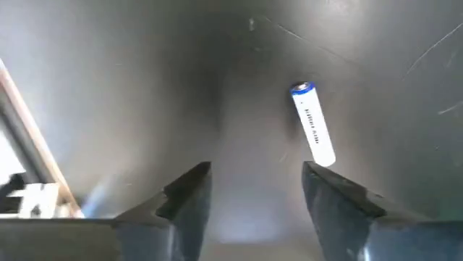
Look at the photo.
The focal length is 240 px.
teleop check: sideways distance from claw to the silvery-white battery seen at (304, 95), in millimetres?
23 right
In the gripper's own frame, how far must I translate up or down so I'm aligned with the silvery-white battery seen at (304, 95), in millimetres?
34 up
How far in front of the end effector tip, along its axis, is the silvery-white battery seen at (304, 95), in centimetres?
1.1
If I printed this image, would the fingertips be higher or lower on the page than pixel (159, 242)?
higher
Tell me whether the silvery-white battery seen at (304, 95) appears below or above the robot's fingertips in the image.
above
